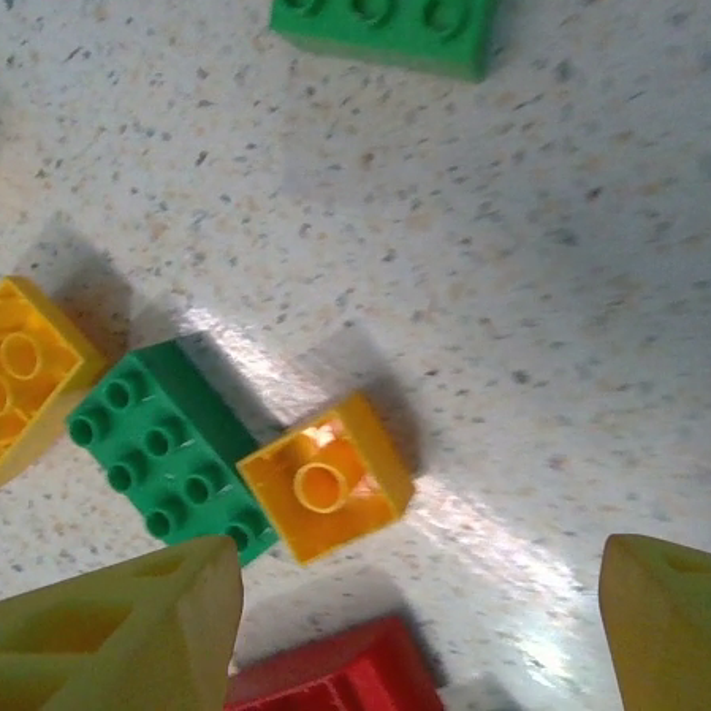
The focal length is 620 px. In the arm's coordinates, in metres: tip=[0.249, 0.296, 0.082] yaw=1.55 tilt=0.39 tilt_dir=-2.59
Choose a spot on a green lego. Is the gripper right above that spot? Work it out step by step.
Green lego: pixel (171, 450)
Going straight down, the gripper lands at: (478, 432)
Gap right in the image ≈ -0.077 m
Gap up in the image ≈ -0.004 m
Image right, in the arm's axes = (cos(yaw), sin(yaw)) = (cos(1.55), sin(1.55)) = (0.021, 1.000)
Image up, in the arm's axes = (-sin(yaw), cos(yaw)) = (-1.000, 0.021)
Move = gap right × image right + gap up × image up = -0.077 × (0.021, 1.000) + (-0.004) × (-1.000, 0.021) = (0.002, -0.077) m
Target = tip + move = (0.249, 0.296) + (0.002, -0.077) = (0.251, 0.219) m
Distance to move = √(0.002² + (-0.077)²) = 0.077 m
Lined up (within 0.02 m)? 0.077 ≥ 0.02, so no
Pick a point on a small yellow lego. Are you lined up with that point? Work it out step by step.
Small yellow lego: pixel (326, 479)
Going straight down, the gripper lands at: (478, 432)
Gap right in the image ≈ -0.037 m
Gap up in the image ≈ -0.011 m
Image right, in the arm's axes = (cos(yaw), sin(yaw)) = (cos(1.55), sin(1.55)) = (0.021, 1.000)
Image up, in the arm's axes = (-sin(yaw), cos(yaw)) = (-1.000, 0.021)
Move = gap right × image right + gap up × image up = -0.037 × (0.021, 1.000) + (-0.011) × (-1.000, 0.021) = (0.010, -0.037) m
Target = tip + move = (0.249, 0.296) + (0.010, -0.037) = (0.259, 0.259) m
Distance to move = √(0.010² + (-0.037)²) = 0.038 m
Lined up (within 0.02 m)? 0.038 ≥ 0.02, so no
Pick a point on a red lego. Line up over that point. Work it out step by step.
Red lego: pixel (330, 672)
Going straight down, the gripper lands at: (478, 432)
Gap right in the image ≈ -0.036 m
Gap up in the image ≈ -0.061 m
Image right, in the arm's axes = (cos(yaw), sin(yaw)) = (cos(1.55), sin(1.55)) = (0.021, 1.000)
Image up, in the arm's axes = (-sin(yaw), cos(yaw)) = (-1.000, 0.021)
Move = gap right × image right + gap up × image up = -0.036 × (0.021, 1.000) + (-0.061) × (-1.000, 0.021) = (0.060, -0.037) m
Target = tip + move = (0.249, 0.296) + (0.060, -0.037) = (0.309, 0.259) m
Distance to move = √(0.060² + (-0.037)²) = 0.070 m
Lined up before moving (within 0.02 m)? 0.070 ≥ 0.02, so no
